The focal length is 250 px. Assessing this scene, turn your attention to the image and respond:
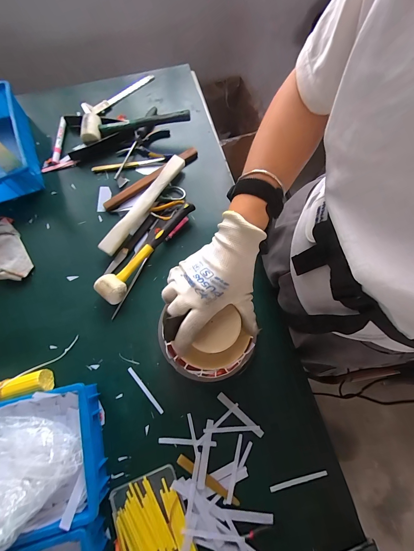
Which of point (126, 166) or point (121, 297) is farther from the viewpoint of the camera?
point (126, 166)

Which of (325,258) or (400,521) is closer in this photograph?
(325,258)

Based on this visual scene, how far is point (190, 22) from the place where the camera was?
1.175 meters

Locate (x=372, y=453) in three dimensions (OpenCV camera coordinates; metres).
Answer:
(0.788, 0.847, 1.188)

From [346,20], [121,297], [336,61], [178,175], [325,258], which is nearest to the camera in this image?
[346,20]

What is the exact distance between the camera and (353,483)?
3.644 ft

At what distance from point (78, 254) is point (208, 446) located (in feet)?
1.644

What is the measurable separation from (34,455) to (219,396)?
31.8cm

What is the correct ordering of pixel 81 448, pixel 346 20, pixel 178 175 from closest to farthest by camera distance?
pixel 346 20 < pixel 81 448 < pixel 178 175

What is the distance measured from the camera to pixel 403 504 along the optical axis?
1.147 meters

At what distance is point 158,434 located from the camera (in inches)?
19.05

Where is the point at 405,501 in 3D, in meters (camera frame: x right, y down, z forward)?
(0.914, 1.041, 1.150)

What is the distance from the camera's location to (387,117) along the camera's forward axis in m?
0.170

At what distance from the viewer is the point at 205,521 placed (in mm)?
438

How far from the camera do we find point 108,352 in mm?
526

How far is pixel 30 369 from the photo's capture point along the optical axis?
0.498 metres

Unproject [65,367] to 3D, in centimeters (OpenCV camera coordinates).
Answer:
(-29.3, 19.2, 51.8)

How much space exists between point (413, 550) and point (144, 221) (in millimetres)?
1807

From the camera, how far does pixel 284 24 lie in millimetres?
1137

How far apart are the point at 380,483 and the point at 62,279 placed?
5.160ft

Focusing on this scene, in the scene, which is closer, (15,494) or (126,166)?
(15,494)

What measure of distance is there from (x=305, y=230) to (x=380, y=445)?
1.421 meters

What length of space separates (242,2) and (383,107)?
5.034 feet
